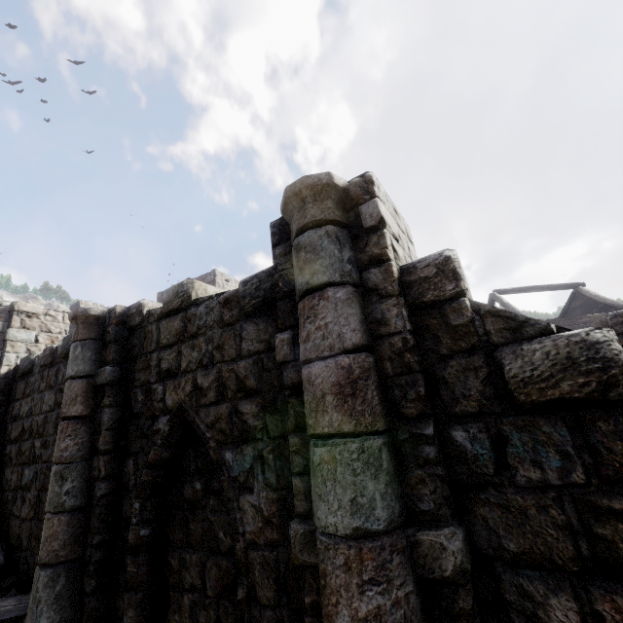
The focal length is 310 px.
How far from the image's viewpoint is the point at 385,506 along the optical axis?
213cm

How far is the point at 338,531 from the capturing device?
6.93 feet

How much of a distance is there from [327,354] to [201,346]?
2349 millimetres

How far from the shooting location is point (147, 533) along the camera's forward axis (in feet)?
13.5

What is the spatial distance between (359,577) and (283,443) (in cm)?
136

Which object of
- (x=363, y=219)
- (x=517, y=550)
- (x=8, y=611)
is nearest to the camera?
(x=517, y=550)

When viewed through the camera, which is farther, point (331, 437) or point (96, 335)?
point (96, 335)

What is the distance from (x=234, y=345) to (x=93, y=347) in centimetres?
293

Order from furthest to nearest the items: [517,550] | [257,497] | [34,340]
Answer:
1. [34,340]
2. [257,497]
3. [517,550]

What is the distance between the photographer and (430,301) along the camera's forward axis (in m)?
2.66

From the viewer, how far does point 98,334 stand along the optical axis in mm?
5250

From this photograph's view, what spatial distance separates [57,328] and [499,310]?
1099 centimetres

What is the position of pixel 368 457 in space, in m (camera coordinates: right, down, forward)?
(0.40, 1.03, 2.20)

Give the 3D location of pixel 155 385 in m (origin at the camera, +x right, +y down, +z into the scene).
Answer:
(-2.29, 1.09, 4.57)

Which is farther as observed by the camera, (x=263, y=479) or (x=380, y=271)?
(x=263, y=479)

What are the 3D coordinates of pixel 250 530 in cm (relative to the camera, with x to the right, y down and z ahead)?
(-62, 222, 316)

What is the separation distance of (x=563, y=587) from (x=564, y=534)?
293 mm

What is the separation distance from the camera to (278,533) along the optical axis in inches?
117

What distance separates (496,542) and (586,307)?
22.9 m

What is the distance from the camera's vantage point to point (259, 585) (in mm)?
2973

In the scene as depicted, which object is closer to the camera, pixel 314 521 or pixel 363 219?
pixel 314 521

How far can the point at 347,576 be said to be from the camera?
6.64ft

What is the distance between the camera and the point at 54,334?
29.2 ft
